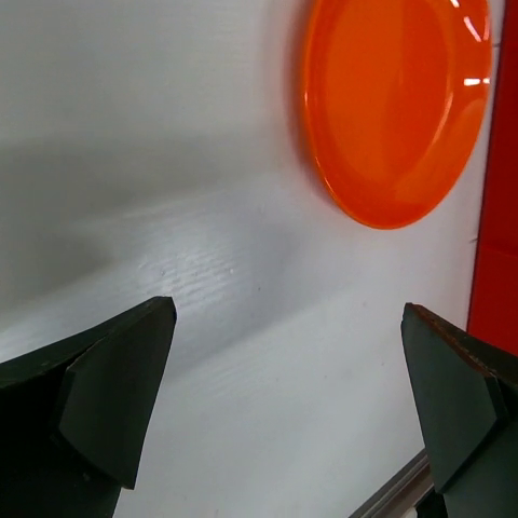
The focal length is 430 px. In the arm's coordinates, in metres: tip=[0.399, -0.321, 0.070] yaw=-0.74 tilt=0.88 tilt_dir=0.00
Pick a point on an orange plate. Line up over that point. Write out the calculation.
Orange plate: at (396, 69)
Spot straight below the gripper: (206, 268)
Gap right in the image ≈ 0.114 m
Gap up in the image ≈ 0.088 m
Image right, in the arm's axes = (cos(yaw), sin(yaw)) = (cos(-0.74), sin(-0.74)) = (0.738, -0.674)
Image up, in the arm's axes = (-sin(yaw), cos(yaw)) = (0.674, 0.738)
Move = gap right × image right + gap up × image up = 0.114 × (0.738, -0.674) + 0.088 × (0.674, 0.738) = (0.143, -0.012) m
New position = tip + move = (0.399, -0.321) + (0.143, -0.012) = (0.542, -0.333) m
Distance to move = √(0.143² + (-0.012)²) = 0.144 m
Lined up before moving (within 0.02 m)? 0.144 ≥ 0.02, so no
